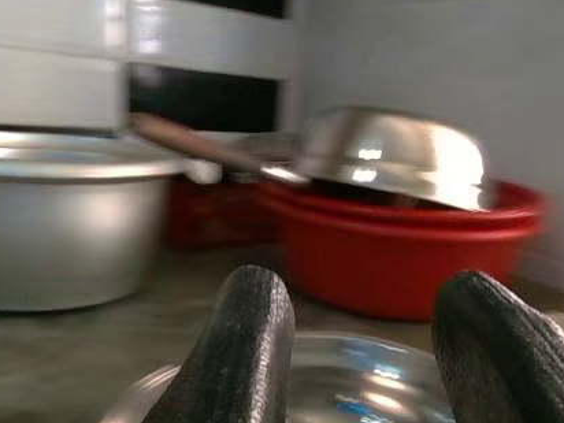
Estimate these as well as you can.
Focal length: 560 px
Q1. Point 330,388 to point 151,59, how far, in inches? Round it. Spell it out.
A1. twenty-five inches

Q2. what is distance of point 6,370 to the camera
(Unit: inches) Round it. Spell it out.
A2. fourteen inches

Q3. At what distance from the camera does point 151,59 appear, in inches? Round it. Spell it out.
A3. thirty-three inches

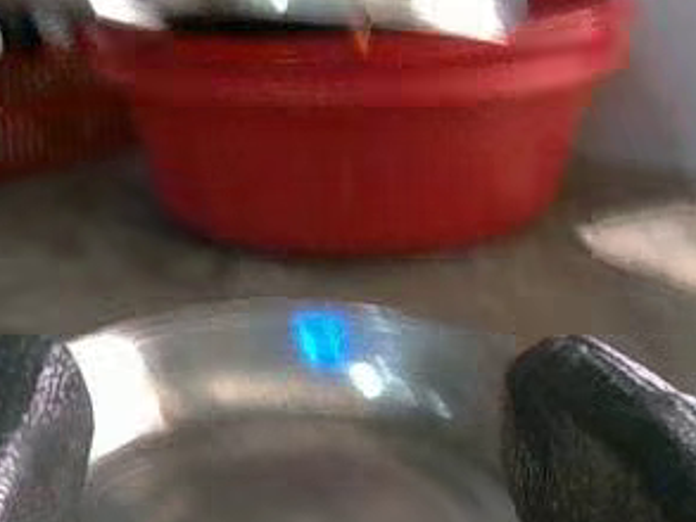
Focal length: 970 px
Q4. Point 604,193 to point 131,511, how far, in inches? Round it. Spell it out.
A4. fifteen inches

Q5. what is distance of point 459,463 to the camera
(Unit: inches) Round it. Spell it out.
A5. twelve inches

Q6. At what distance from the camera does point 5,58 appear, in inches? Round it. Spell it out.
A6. twenty-two inches

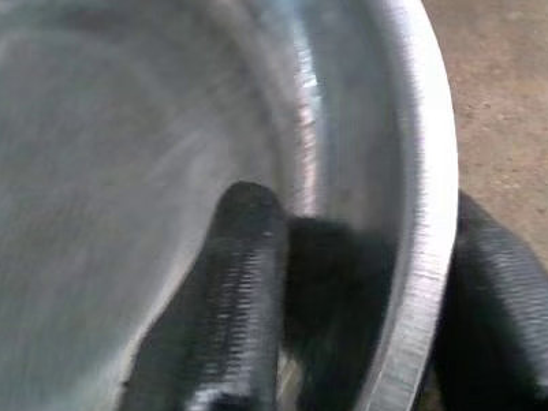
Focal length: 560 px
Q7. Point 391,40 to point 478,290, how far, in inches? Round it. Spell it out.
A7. two inches

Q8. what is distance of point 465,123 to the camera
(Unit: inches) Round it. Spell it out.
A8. four inches

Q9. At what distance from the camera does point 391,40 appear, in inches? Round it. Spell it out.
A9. four inches

